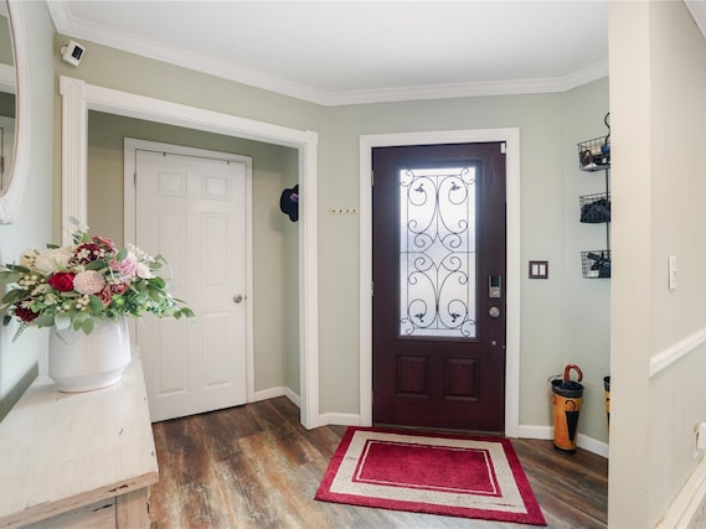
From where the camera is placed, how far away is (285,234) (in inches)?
135

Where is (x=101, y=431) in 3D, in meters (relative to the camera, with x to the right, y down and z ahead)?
(-0.61, 0.41, 0.90)

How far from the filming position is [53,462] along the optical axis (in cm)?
77

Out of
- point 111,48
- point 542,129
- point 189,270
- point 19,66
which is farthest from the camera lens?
point 189,270

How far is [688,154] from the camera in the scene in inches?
57.6

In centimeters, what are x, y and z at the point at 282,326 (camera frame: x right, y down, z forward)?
(-68, 60, 347)

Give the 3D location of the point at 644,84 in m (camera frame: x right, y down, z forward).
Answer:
(0.99, -0.61, 1.15)

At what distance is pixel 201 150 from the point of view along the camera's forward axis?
10.0 ft

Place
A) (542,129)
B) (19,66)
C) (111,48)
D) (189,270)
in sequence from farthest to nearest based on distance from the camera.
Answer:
(189,270)
(542,129)
(111,48)
(19,66)

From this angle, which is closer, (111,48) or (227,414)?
(111,48)

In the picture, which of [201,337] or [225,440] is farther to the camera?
[201,337]

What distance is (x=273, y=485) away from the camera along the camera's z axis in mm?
2084

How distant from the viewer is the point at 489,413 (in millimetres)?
2557

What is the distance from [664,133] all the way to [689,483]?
1.53m

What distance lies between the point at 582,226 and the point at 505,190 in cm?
56

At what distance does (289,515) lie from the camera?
1822mm

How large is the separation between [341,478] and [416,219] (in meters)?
1.78

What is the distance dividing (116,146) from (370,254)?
2094 mm

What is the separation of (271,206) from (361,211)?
3.55ft

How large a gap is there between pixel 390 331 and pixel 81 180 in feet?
6.94

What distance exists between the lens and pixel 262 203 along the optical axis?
3350 mm

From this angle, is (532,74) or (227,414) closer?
(532,74)

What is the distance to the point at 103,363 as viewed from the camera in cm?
117
